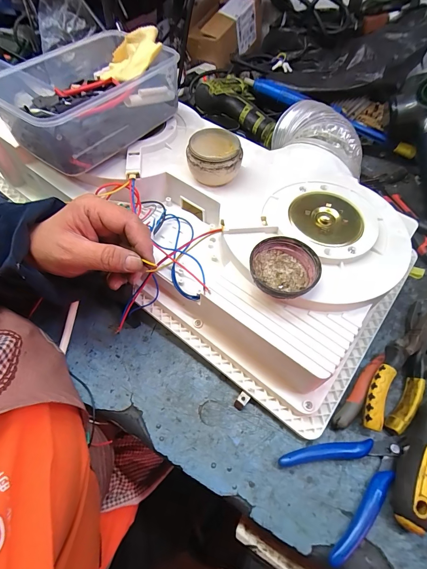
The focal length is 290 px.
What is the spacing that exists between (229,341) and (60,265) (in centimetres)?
18.7

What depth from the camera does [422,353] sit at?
1.026ft

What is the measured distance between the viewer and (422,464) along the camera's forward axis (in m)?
0.246

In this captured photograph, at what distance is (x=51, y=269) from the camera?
28.1 cm

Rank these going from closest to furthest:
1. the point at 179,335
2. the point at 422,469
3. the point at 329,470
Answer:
the point at 422,469 < the point at 329,470 < the point at 179,335

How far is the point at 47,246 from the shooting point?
266 mm

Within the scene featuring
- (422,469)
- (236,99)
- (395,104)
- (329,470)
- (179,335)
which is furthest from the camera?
(236,99)

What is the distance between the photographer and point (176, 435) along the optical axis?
0.296 metres

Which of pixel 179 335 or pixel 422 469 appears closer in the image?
pixel 422 469

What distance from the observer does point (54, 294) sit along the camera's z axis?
1.009 ft

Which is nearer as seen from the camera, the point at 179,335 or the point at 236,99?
the point at 179,335

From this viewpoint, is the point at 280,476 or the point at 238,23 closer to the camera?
the point at 280,476

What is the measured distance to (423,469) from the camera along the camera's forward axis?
24.4 cm

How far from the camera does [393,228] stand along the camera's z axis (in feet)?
1.045

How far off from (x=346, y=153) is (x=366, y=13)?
36.8cm

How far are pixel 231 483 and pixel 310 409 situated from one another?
0.101 meters

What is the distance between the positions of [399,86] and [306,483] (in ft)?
2.132

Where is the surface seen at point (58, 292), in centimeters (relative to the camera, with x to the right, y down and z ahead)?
(-16.5, 0.9, 31.0)

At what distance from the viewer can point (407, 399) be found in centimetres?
29.9

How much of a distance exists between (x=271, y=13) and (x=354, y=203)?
0.552 meters

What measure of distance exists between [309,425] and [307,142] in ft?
1.146

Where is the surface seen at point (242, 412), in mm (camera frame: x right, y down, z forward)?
(30, 135, 307)

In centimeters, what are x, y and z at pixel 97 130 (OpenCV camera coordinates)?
(-12.6, -16.6, 31.4)
